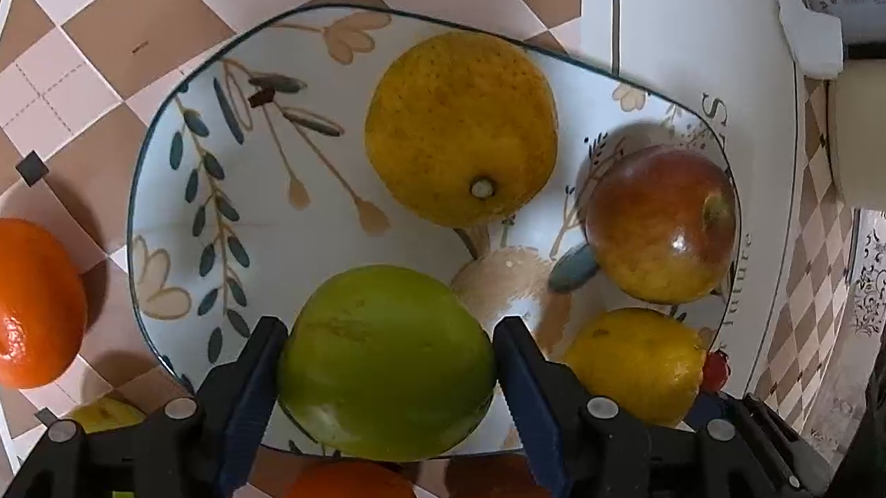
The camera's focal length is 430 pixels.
- As the camera sees it, how much left or right, up or down, and forward or back does the red apple at (659, 225) need to travel to get to the yellow citrus at (461, 127)?
(a) right 7.3 centimetres, then down 2.5 centimetres, then back 2.2 centimetres
(b) right 7.3 centimetres, then up 2.5 centimetres, then back 2.2 centimetres
(c) left 7.3 centimetres, then down 2.5 centimetres, then back 2.2 centimetres
(d) left 7.3 centimetres, then up 2.5 centimetres, then back 2.2 centimetres
- d
- Across the image, toward the green fruit at (384, 360), which way does the red apple need to go? Left or right?
(a) left
(b) right
- a
- Does the yellow citrus come in wider than 7.6 centimetres?
(a) Yes
(b) No
- b
- For moving the yellow citrus to the green fruit at (384, 360), state the direction in the image: up or down.
(a) up
(b) down
- b
